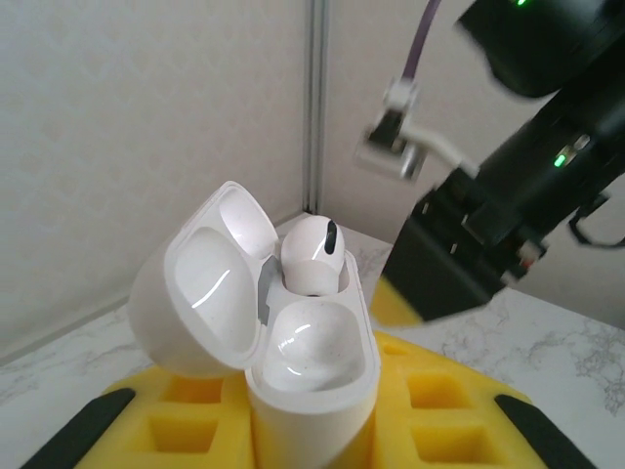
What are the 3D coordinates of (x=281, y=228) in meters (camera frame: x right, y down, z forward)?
(-0.060, -0.013, 0.822)

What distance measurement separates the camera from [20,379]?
454mm

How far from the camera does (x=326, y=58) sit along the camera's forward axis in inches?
31.03

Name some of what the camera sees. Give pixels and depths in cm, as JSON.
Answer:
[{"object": "white charging case", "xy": [310, 376], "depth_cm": 6.1}, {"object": "lid", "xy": [200, 284], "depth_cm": 6.3}]

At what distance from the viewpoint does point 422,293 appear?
20.4 cm

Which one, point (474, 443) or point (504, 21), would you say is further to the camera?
point (504, 21)

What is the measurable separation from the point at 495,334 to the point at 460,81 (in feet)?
1.369

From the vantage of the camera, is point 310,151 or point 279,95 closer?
point 279,95

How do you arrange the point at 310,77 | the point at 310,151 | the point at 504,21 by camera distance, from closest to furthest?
the point at 504,21 < the point at 310,77 < the point at 310,151

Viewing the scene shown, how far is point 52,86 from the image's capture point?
0.442 metres

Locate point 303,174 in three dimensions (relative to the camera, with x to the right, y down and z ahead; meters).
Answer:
(-0.015, -0.142, 0.914)

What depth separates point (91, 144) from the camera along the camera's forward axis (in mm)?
499

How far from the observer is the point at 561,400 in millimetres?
450

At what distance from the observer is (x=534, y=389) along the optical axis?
46.3cm

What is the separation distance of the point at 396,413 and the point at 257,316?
0.028 m

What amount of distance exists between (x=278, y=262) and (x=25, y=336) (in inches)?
23.16

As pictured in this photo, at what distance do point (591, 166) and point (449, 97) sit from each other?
52.7 centimetres

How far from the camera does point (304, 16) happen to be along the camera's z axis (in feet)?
2.413
